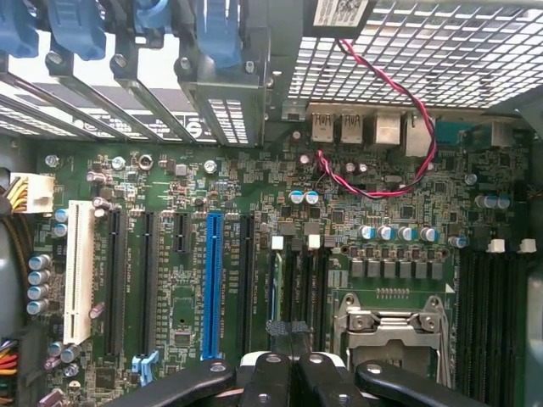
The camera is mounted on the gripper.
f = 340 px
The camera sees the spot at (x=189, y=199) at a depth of 8.5 in.
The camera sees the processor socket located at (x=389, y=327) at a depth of 8.3 in.
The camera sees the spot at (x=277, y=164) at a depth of 8.6 in.
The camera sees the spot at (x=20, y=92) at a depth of 5.0 in.
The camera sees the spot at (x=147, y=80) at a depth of 4.4 in.
